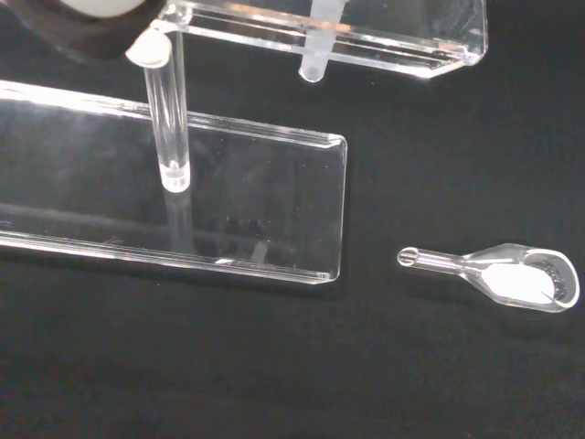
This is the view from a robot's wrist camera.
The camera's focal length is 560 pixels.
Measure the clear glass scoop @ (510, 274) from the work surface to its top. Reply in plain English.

It's 0.9 inches tall.

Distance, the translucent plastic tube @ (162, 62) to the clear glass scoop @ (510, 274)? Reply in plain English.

The distance is about 9.5 inches.

